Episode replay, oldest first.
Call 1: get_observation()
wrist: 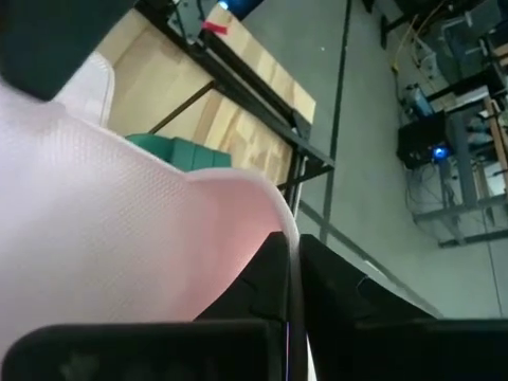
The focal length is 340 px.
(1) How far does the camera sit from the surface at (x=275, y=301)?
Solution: approx. 0.2 ft
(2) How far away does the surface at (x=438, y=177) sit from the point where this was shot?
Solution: approx. 10.9 ft
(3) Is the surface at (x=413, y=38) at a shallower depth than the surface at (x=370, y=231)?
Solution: nope
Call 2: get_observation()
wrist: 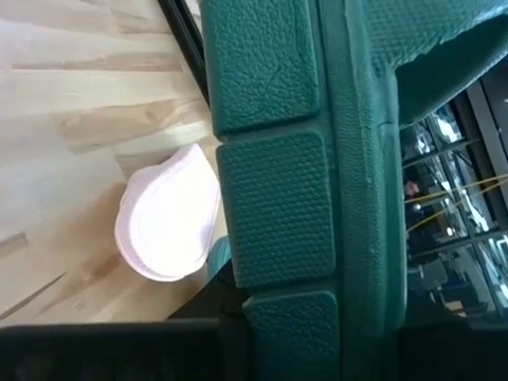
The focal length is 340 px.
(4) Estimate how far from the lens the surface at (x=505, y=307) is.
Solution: approx. 13.6 ft
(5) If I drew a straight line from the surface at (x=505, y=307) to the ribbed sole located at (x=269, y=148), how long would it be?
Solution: approx. 17.5 ft
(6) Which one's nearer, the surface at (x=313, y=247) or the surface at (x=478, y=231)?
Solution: the surface at (x=313, y=247)
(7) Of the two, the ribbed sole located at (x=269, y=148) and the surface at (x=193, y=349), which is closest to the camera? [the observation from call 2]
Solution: the surface at (x=193, y=349)
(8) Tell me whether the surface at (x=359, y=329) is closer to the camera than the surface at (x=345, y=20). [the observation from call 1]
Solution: yep
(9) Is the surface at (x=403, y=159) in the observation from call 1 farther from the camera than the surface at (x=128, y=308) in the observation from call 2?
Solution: yep
